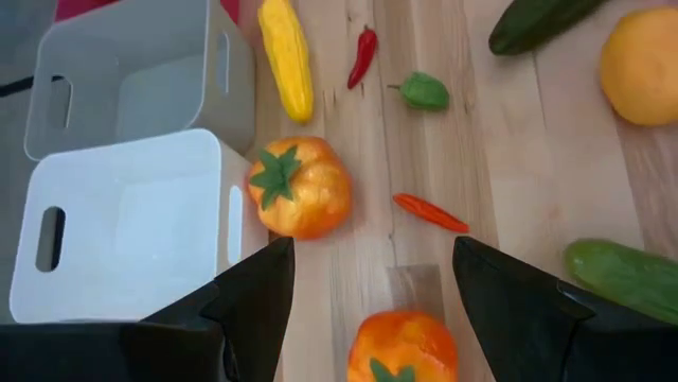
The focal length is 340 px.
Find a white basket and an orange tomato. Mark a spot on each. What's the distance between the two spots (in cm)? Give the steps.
White basket: pixel (152, 57), depth ≈ 37.4 cm
Orange tomato: pixel (404, 339), depth ≈ 20.2 cm
Gap in the image plane ≈ 34.0 cm
Depth gap = 37.4 − 20.2 = 17.2 cm
Straight-line distance = √(gap in the image plane² + depth gap²) = √(34.0² + 17.2²) = 38.1 cm
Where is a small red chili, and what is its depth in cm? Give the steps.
Pixel: (368, 36)
Opposite edges: (357, 83), (371, 28)
Span in pixels = √((371 − 357)² + (83 − 28)²) = 57 px
Actual span ≈ 4.9 cm
Depth = focal length × actual span ÷ span in pixels = 340 × 4.9 ÷ 57 = 29.2 cm
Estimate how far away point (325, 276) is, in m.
0.28
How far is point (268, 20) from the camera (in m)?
0.31
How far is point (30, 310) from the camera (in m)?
0.28
